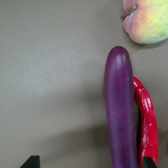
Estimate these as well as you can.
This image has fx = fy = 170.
Determine if the end effector, advanced 200 millimetres along its pointing direction, would still be short of the chili at 147,123. no
Test item: indicate whether the chili at 147,123 is located left or right of the gripper. right
